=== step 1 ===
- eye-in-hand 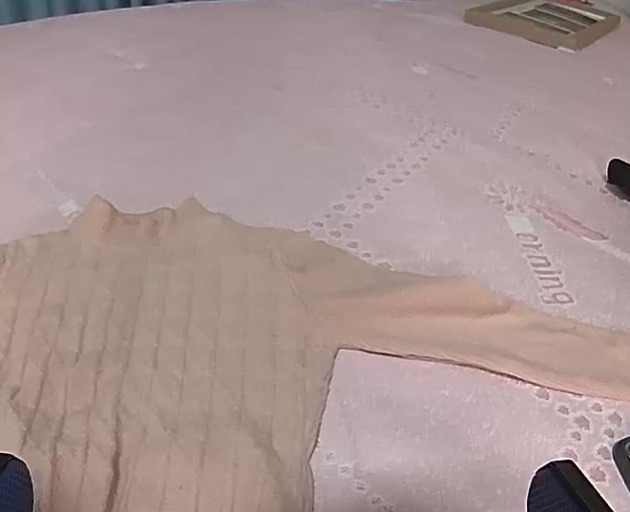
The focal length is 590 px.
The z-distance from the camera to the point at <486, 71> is 111.5 centimeters.
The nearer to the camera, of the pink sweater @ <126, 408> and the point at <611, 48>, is the pink sweater @ <126, 408>.
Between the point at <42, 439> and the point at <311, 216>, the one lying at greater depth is the point at <311, 216>.
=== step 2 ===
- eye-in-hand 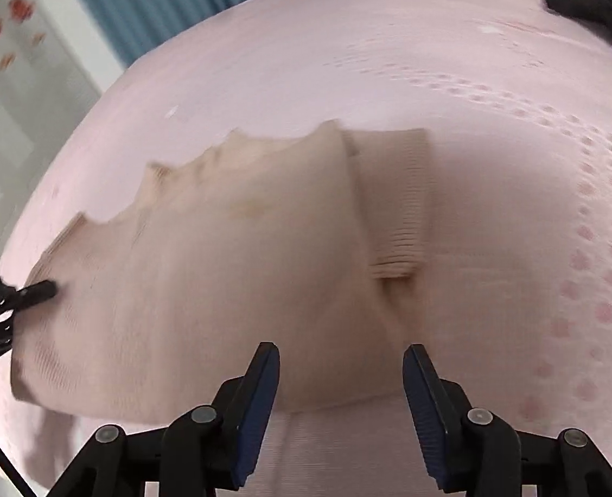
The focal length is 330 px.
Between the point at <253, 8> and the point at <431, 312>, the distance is 121.8 centimeters.
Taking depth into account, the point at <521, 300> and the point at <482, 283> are 2.5 centimeters apart.
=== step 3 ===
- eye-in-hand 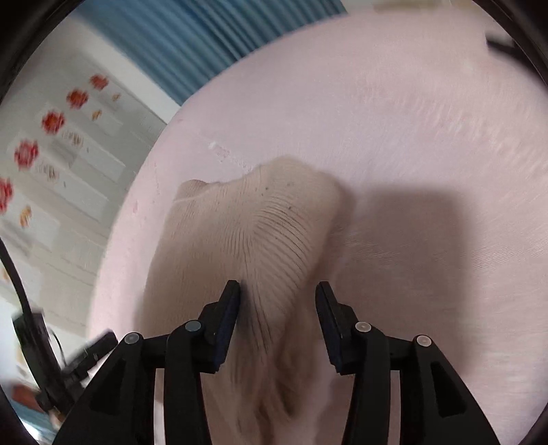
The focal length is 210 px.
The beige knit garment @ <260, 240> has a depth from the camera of 14.0 centimeters.
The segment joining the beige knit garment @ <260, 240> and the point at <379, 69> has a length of 36.1 centimeters.
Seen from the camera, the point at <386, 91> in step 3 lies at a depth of 21.7 centimeters.
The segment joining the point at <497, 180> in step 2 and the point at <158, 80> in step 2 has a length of 88.4 centimeters.
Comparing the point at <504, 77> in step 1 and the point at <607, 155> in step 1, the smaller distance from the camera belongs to the point at <607, 155> in step 1.
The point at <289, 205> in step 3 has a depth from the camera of 15.2 centimeters.
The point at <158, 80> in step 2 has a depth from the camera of 77.0 centimeters.
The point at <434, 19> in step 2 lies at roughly 42.3 centimeters from the camera.
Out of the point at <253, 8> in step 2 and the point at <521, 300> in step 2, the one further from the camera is the point at <253, 8> in step 2.
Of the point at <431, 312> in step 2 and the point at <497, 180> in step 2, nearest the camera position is the point at <431, 312> in step 2.
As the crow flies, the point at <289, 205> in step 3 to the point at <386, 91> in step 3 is 23.9 centimeters.
